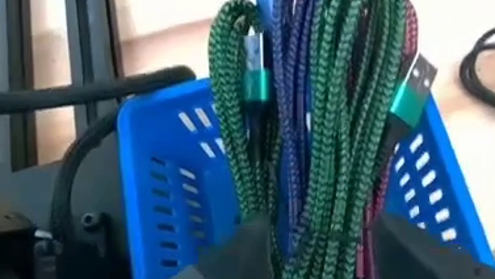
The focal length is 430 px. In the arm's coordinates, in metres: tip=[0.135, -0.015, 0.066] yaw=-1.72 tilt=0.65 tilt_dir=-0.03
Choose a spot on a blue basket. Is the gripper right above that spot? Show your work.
Blue basket: at (439, 202)
Where the gripper would land: (325, 244)
Gap right in the picture ≈ 0.041 m
Gap up in the picture ≈ 0.016 m
Picture right, in the arm's axes = (cos(yaw), sin(yaw)) = (cos(-1.72), sin(-1.72)) = (-0.149, -0.989)
Picture up, in the arm's axes = (-sin(yaw), cos(yaw)) = (0.989, -0.149)
Move = gap right × picture right + gap up × picture up = 0.041 × (-0.149, -0.989) + 0.016 × (0.989, -0.149) = (0.010, -0.043) m
New position = tip + move = (0.135, -0.015) + (0.010, -0.043) = (0.145, -0.058) m
Length of the move = √(0.010² + (-0.043)²) = 0.044 m
Lined up (within 0.02 m)? 0.044 ≥ 0.02, so no
